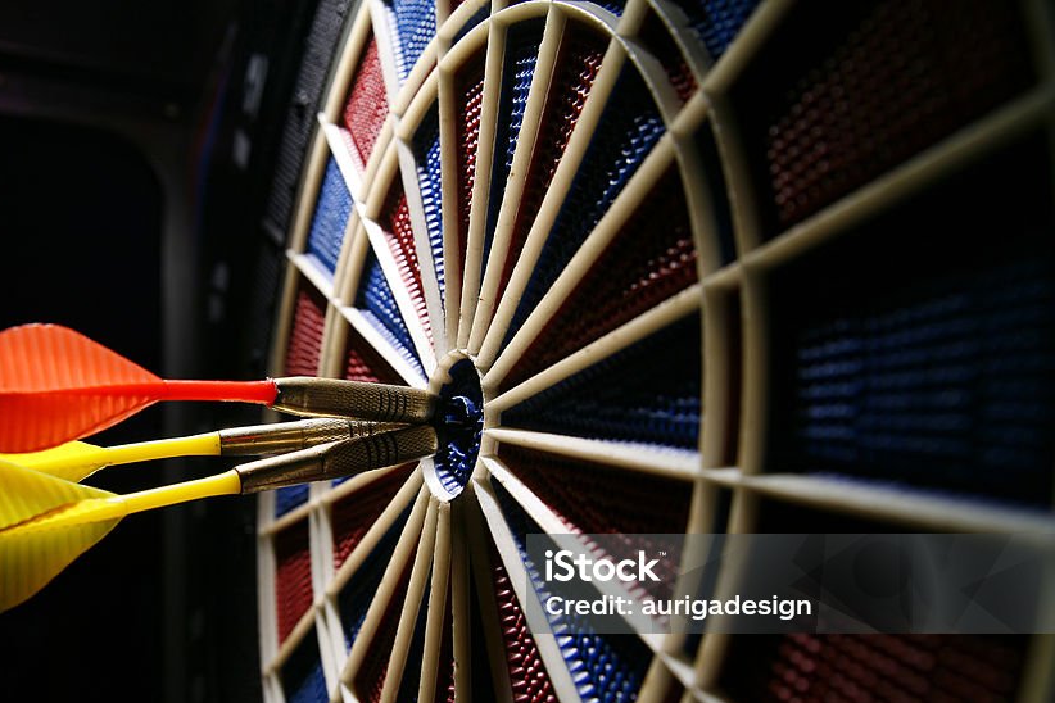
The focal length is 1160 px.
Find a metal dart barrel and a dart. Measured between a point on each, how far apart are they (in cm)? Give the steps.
Metal dart barrel: at (295, 435), depth: about 28.0 cm
Dart: at (67, 516), depth: about 25.8 cm
Offset in the image plane: about 5.2 cm
Depth offset = 28.0 - 25.8 = 2.2 cm
Straight-line distance = sqrt(offset in the image plane^2 + depth offset^2) = sqrt(5.2^2 + 2.2^2) = 5.6 cm
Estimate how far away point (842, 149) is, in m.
0.190
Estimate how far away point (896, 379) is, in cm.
18.2
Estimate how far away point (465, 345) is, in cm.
27.1
